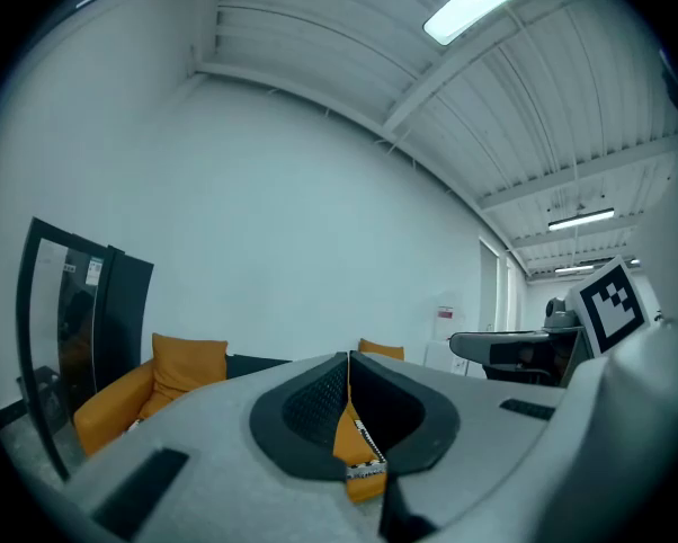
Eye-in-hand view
(1) farther from camera: the spot at (383, 365) or the spot at (324, 193)?
Solution: spot at (324, 193)
(2) Does the spot at (442, 227) lie farther from the camera than the spot at (294, 260)? True or false?
Solution: True
(3) What's the depth of the spot at (442, 365) in this frame, in cm?
Solution: 113.6
(4) Give me the direct distance from the spot at (383, 365) to the spot at (324, 193). Report lengths in cm.
Solution: 119.7
(5) How far does the spot at (372, 181) sit from the spot at (442, 227), in cm?
Solution: 92.7
(6) Distance of the spot at (372, 181) from the lens, in cm?
Solution: 130.0
(7) How much distance lies between the spot at (294, 260) and the spot at (442, 365), point to point, in cm?
Solution: 136.6
